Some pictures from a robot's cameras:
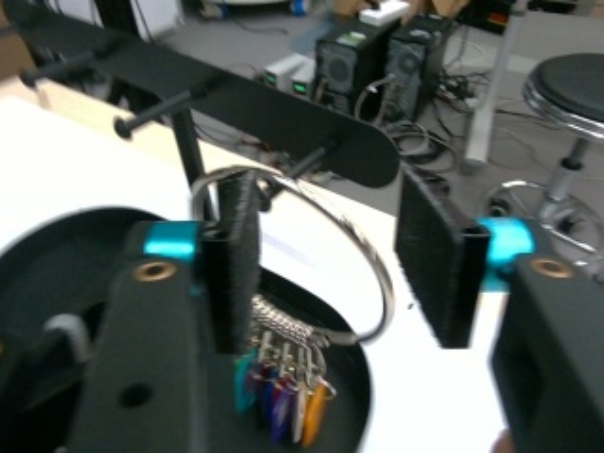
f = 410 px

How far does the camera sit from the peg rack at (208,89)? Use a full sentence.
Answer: In camera coordinates, the peg rack at (208,89) has a depth of 17.0 centimeters.
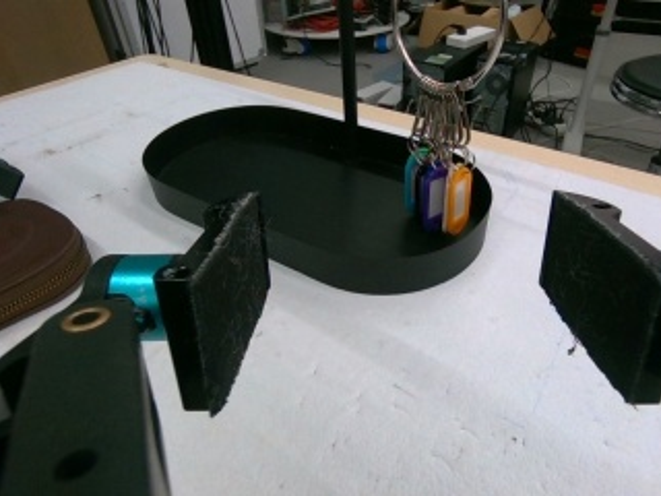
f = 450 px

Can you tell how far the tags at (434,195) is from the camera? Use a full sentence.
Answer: The scene depth at the tags at (434,195) is 30.0 centimeters.
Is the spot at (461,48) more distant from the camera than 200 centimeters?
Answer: nope
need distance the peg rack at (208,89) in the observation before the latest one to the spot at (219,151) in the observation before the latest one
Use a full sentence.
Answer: Between the peg rack at (208,89) in the observation before the latest one and the spot at (219,151) in the observation before the latest one, the distance is 31.3 centimeters.
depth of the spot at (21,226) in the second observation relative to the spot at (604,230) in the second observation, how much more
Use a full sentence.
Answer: Along the viewing axis, the spot at (21,226) in the second observation lies beyond the spot at (604,230) in the second observation by 23.3 centimeters.
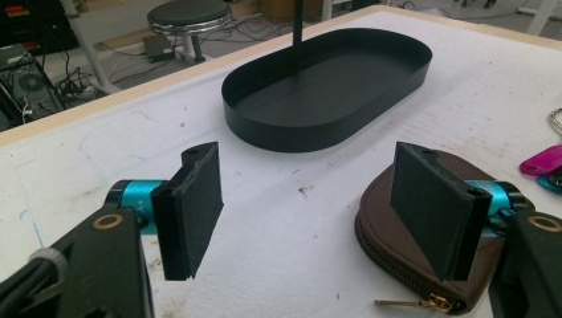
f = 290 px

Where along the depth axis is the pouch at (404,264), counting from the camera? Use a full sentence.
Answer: The depth of the pouch at (404,264) is 16.3 centimeters.
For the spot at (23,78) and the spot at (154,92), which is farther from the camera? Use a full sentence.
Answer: Between the spot at (154,92) and the spot at (23,78), the one that lies farther from the camera is the spot at (23,78).
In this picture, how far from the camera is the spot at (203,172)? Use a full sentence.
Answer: The spot at (203,172) is at a depth of 8.9 centimeters.
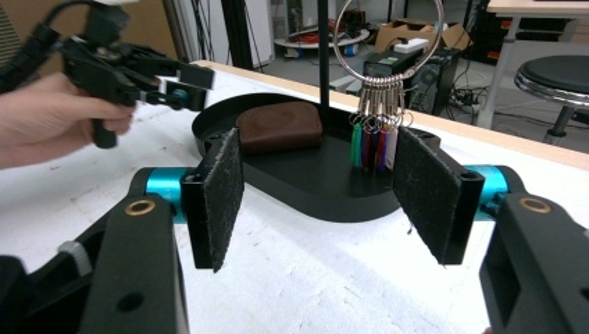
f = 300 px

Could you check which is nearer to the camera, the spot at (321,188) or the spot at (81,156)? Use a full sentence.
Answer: Of the spot at (81,156) and the spot at (321,188), the one nearer the lens is the spot at (321,188).
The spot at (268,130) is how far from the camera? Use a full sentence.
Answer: The estimated depth of the spot at (268,130) from the camera is 37.0 centimeters.
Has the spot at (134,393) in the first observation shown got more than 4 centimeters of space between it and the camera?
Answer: yep
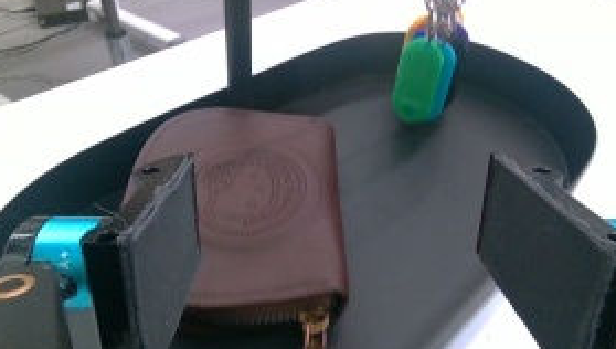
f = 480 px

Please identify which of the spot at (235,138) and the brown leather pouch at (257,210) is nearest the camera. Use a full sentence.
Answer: Measured from the camera, the closer of the spot at (235,138) and the brown leather pouch at (257,210) is the brown leather pouch at (257,210).
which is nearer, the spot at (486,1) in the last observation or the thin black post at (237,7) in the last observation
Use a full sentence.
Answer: Between the spot at (486,1) in the last observation and the thin black post at (237,7) in the last observation, the one more in the foreground is the thin black post at (237,7) in the last observation.
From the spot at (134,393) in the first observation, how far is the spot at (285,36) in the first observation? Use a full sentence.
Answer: A string stretched from the spot at (134,393) in the first observation to the spot at (285,36) in the first observation would measure 252.4 centimeters.
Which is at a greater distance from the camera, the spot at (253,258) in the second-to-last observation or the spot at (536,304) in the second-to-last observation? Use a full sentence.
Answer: Comparing how far the spot at (253,258) in the second-to-last observation and the spot at (536,304) in the second-to-last observation are from the camera, the farther is the spot at (253,258) in the second-to-last observation.
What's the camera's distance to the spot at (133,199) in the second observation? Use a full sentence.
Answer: The spot at (133,199) in the second observation sits 38.6 centimeters from the camera.
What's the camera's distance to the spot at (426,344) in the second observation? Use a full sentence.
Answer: The distance between the lens and the spot at (426,344) in the second observation is 24.7 centimeters.
